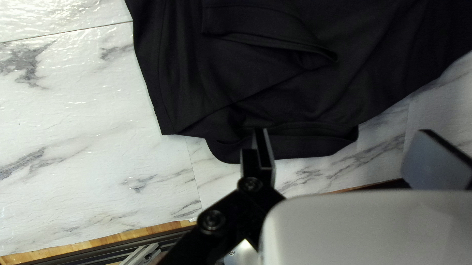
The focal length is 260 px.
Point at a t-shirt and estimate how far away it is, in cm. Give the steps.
Location: (295, 98)
Edges: (145, 81), (429, 81)
Apparent size = 429 − 145 = 284 px
Real size ≈ 35.1 cm
Distance = focal length × real size ÷ apparent size = 260 × 35.1 ÷ 284 = 32.1 cm
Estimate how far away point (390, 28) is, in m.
0.305
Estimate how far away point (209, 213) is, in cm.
9.7
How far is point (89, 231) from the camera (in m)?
0.369
